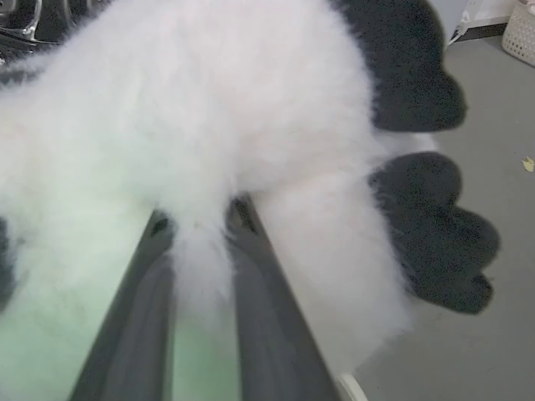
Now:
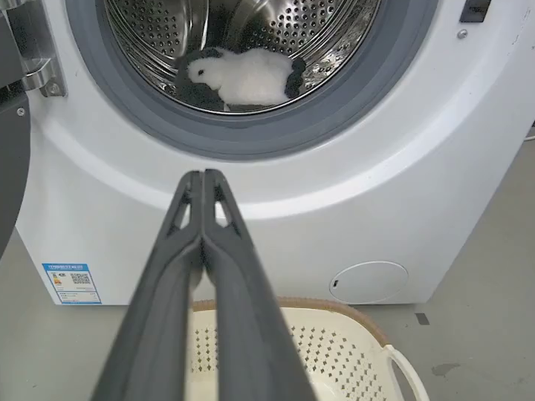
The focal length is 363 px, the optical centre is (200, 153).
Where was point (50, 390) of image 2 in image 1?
out of view
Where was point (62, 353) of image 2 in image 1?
out of view
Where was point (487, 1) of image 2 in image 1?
out of view
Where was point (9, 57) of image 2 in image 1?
out of view
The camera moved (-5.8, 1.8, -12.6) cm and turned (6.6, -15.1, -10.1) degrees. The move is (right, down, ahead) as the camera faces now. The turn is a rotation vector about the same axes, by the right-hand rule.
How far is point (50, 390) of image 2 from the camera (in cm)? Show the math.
Same point in image 1: out of view, so can't triangulate
Estimated depth ≈ 52.5 cm
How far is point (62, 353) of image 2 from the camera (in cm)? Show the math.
Same point in image 1: out of view, so can't triangulate
Estimated depth ≈ 56.6 cm
